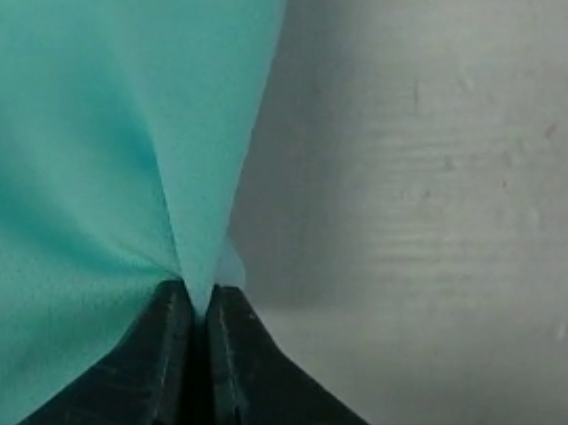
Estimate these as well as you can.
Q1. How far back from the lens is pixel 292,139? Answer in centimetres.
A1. 22.9 centimetres, roughly.

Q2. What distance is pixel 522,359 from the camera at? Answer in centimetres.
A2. Around 21.2 centimetres.

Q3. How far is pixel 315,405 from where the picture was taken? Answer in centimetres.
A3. Roughly 9.2 centimetres.

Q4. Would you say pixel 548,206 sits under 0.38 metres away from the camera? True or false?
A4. True

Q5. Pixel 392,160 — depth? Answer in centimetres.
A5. Depth: 22.3 centimetres.

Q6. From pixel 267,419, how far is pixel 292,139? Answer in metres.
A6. About 0.148 metres.

